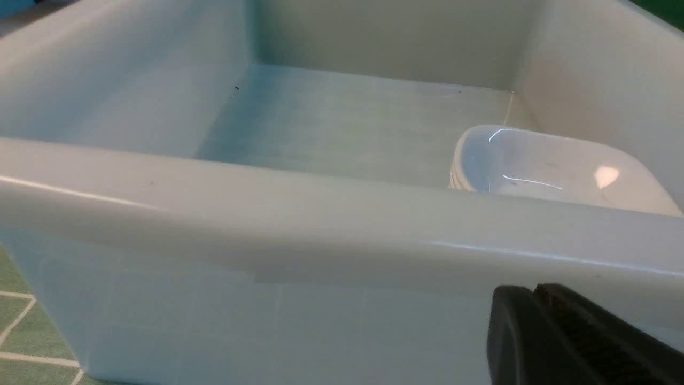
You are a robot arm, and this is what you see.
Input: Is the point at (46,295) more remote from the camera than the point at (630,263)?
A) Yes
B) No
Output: A
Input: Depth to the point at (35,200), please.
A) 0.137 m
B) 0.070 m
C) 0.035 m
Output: A
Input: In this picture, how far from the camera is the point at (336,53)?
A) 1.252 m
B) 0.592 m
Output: B
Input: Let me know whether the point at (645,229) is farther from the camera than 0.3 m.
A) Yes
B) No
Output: B
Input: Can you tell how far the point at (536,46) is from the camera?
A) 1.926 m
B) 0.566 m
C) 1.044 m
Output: B
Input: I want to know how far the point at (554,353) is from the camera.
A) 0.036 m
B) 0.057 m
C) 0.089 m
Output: C
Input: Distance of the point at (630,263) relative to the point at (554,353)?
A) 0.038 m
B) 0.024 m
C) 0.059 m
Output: C
